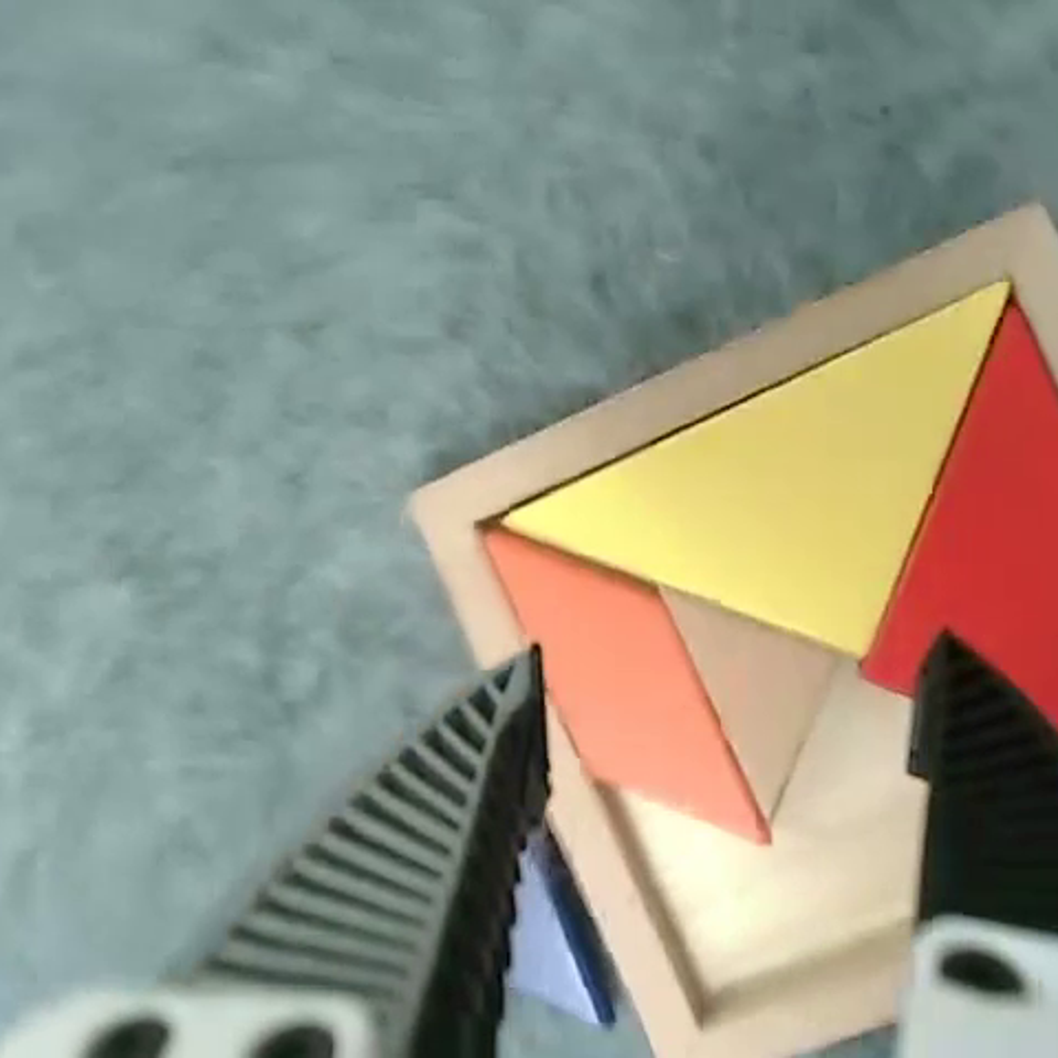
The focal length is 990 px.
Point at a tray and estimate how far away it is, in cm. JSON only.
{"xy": [717, 378], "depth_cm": 16.8}
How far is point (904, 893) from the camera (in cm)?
17.7
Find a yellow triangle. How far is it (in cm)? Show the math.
Location: (794, 497)
Opposite edges: (751, 398), (870, 647)
Size in pixels = √((870 - 751)² + (647 - 398)²) = 276 px
Real size ≈ 4.6 cm
Distance from the camera = focal length · real size / size in pixels = 990 · 4.6 / 276 = 16.5 cm
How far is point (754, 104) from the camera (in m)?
0.17
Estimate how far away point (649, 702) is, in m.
0.17
